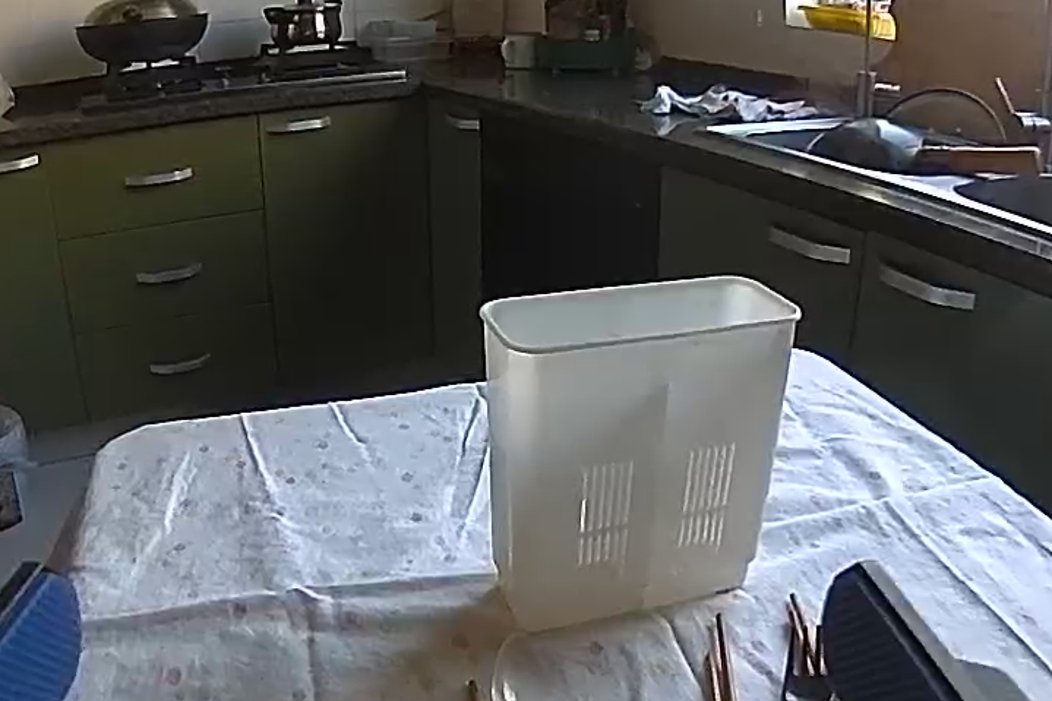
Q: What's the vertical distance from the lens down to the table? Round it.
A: 30 cm
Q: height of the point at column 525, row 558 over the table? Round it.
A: 5 cm
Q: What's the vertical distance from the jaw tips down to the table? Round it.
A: 22 cm
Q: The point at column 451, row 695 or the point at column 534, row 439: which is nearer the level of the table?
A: the point at column 451, row 695
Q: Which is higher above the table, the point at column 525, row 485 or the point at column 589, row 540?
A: the point at column 525, row 485
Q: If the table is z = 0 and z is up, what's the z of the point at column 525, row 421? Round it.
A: 12 cm
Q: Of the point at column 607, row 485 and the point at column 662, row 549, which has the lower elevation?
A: the point at column 662, row 549
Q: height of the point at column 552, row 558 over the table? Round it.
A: 5 cm
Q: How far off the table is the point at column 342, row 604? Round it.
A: 0 cm
